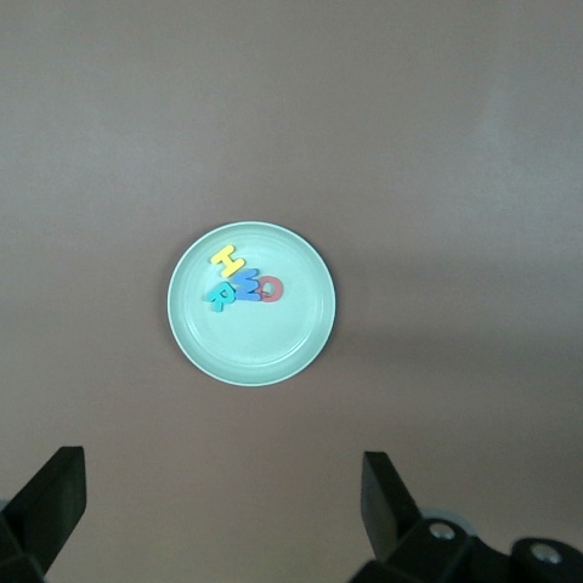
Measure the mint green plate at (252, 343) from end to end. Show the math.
Real size ≈ 19.9 cm
Edge pixels: (168, 304), (334, 304)
Apparent size = 334 - 168 = 166 px
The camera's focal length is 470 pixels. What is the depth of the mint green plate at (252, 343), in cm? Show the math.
Depth = focal length * real size / apparent size = 470 * 19.9 / 166 = 56.3 cm
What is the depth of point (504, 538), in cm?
63.9
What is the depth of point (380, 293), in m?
0.58
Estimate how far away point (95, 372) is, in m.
0.60
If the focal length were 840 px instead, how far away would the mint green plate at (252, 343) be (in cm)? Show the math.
Depth = focal length * real size / apparent size = 840 * 19.9 / 166 = 100.7 cm
